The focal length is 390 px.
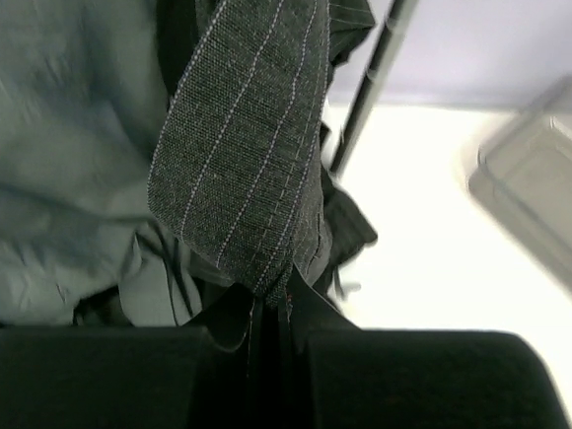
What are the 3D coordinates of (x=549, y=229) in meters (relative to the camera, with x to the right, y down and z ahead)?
(0.360, 0.020, 0.527)

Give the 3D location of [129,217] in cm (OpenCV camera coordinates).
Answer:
(-16.9, 0.3, 41.1)

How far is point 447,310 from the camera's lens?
0.555 metres

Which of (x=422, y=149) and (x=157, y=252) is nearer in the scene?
(x=157, y=252)

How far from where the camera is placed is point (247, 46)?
95mm

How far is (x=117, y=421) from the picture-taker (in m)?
0.029

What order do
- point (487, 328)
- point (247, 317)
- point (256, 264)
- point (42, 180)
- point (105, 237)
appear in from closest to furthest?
1. point (247, 317)
2. point (256, 264)
3. point (42, 180)
4. point (105, 237)
5. point (487, 328)

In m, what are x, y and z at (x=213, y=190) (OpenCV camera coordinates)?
(-0.020, -0.006, 0.104)

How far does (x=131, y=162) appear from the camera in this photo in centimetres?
38.6

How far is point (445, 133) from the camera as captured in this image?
684 millimetres

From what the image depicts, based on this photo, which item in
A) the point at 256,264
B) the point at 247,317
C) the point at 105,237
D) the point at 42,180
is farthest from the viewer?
the point at 105,237

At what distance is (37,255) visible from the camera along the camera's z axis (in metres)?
0.320

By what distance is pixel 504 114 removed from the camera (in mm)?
719

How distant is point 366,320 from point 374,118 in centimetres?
34.9

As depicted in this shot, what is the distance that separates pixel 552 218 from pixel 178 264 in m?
0.599

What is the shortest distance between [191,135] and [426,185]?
59.4 centimetres

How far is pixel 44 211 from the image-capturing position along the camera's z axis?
32.9 cm

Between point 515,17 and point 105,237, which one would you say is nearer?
point 105,237

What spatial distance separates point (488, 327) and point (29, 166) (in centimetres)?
58.9

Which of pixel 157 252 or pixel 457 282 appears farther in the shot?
pixel 457 282

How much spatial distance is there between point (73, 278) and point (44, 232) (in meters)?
0.048

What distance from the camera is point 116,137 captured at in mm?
363

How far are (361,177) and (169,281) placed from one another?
35.1 centimetres
